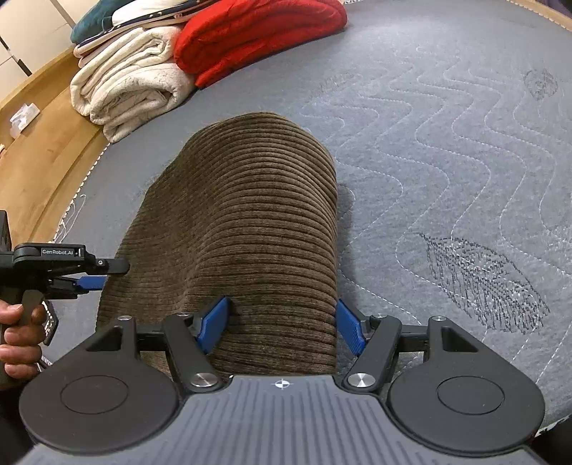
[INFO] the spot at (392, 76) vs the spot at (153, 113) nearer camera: The spot at (392, 76)
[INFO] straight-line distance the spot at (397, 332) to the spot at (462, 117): 33.8 centimetres
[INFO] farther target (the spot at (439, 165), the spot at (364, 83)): The spot at (364, 83)
